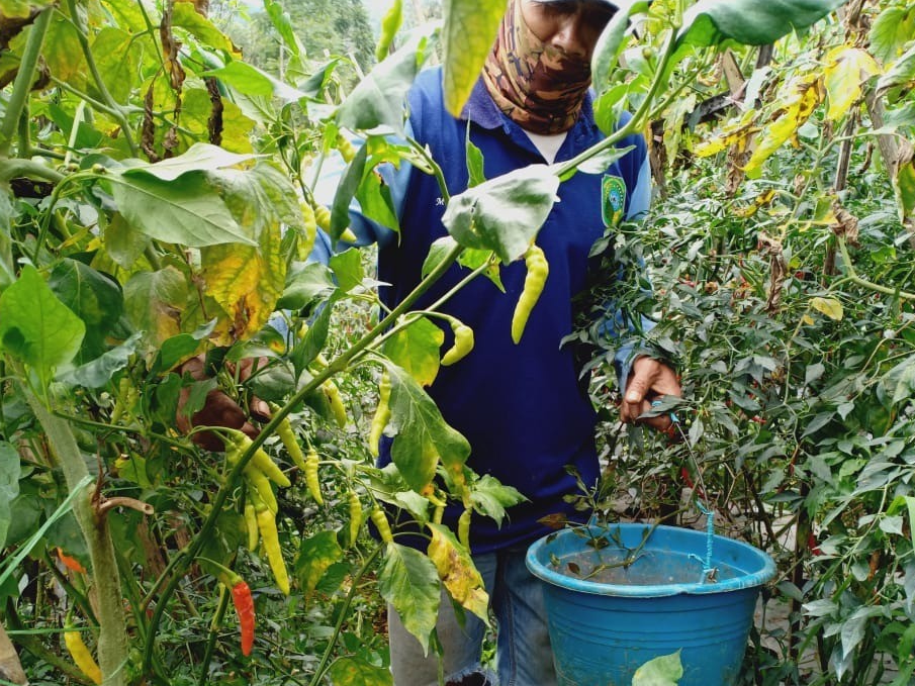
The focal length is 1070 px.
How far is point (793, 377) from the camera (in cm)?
146.4
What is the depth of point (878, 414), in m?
1.30
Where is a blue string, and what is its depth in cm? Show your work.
Location: (698, 502)
Opposite edges: (658, 399), (710, 570)
Size in the image = sqrt((710 - 658)**2 + (570 - 399)**2) = 179 px
Actual size ~ 24.6 cm
Depth = focal length * actual size / size in the image = 1070 * 24.6 / 179 = 147.1 cm
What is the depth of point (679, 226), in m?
1.47
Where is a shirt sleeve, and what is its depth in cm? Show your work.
Location: (622, 313)
Opposite edges: (620, 386), (645, 158)
Size in the image = sqrt((645 - 620)**2 + (386 - 158)**2) = 229 px
Actual size ~ 33.3 cm
Depth = focal length * actual size / size in the image = 1070 * 33.3 / 229 = 155.6 cm
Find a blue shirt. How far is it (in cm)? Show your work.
Location: (498, 372)
Opposite edges: (481, 82), (534, 535)
Size in the image = sqrt((534 - 481)**2 + (535 - 82)**2) = 456 px
Actual size ~ 70.3 cm
Depth = focal length * actual size / size in the image = 1070 * 70.3 / 456 = 165.0 cm
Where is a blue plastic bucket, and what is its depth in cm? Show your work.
Location: (644, 611)
Opposite edges: (551, 623), (774, 574)
Size in the image = sqrt((774 - 551)**2 + (623 - 574)**2) = 228 px
Actual size ~ 29.5 cm
Depth = focal length * actual size / size in the image = 1070 * 29.5 / 228 = 138.4 cm
